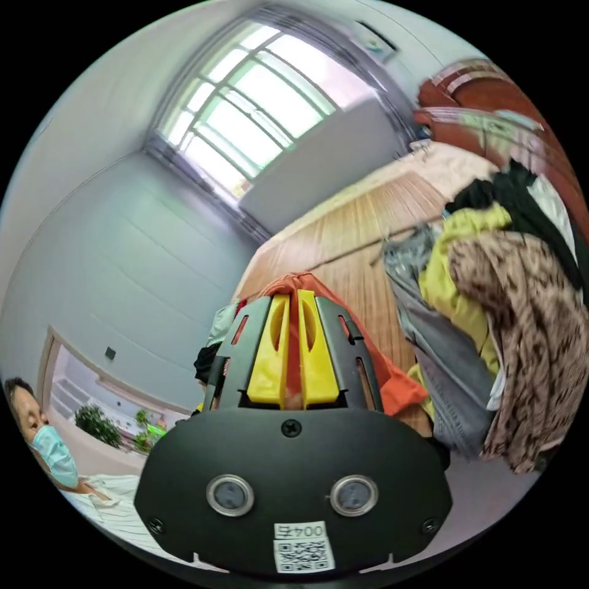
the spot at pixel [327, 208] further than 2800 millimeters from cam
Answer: No.
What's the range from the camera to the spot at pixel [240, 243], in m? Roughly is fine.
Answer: 2.52
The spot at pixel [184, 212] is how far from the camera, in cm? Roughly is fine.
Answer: 191
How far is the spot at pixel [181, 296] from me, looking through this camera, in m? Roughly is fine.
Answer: 1.72
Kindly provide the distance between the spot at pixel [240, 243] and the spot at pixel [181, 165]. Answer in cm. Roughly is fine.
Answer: 158
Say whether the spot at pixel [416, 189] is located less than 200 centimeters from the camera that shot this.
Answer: Yes.
